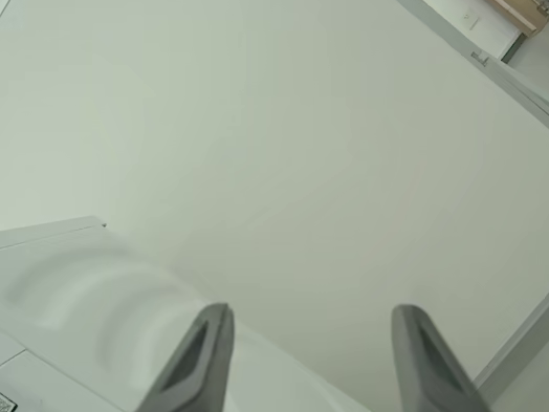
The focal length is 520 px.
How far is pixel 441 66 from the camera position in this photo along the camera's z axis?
96.4cm

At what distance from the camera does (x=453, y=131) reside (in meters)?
0.96

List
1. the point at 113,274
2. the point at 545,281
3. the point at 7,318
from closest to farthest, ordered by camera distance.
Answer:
1. the point at 7,318
2. the point at 113,274
3. the point at 545,281

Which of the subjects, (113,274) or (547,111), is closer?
(113,274)

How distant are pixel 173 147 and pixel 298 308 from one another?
0.38 m

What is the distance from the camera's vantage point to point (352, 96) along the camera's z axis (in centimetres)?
96.9

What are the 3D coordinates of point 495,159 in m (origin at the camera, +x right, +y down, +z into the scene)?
(0.401, -0.083, 0.953)

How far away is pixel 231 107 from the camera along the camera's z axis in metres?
0.98

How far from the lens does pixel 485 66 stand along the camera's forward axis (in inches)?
37.63

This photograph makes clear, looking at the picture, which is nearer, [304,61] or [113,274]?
[113,274]

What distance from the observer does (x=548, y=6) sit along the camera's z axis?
273.0 centimetres

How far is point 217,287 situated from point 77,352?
56.3 centimetres

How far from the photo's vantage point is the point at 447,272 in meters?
0.95

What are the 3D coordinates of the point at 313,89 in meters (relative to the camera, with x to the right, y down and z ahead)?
(0.071, -0.203, 0.974)

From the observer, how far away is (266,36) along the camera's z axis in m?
0.98

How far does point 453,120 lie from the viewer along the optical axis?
0.96 m

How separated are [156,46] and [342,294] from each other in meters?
0.56

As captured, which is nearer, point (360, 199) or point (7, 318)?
point (7, 318)

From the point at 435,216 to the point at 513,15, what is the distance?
2400mm

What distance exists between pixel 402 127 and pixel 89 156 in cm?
57.6

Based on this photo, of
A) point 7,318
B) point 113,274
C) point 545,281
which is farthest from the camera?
point 545,281

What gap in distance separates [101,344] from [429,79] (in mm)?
753

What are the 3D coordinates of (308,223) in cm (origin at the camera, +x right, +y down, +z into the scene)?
(6.3, 3.3, 96.8)
